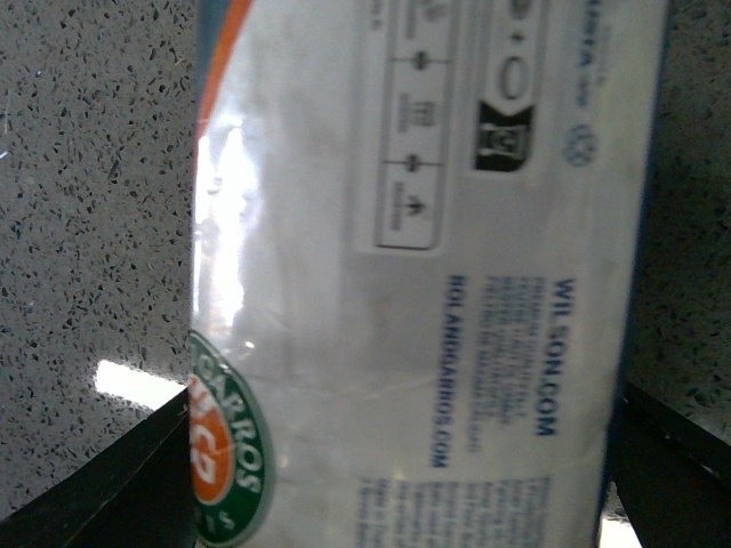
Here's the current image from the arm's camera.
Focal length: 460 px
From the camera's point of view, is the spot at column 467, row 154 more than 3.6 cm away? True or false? true
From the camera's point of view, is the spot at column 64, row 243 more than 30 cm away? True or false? false
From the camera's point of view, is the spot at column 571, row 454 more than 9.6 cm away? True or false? false
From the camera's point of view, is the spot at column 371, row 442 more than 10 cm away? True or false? false
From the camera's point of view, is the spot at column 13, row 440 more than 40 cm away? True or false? false
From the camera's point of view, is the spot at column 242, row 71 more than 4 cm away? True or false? true
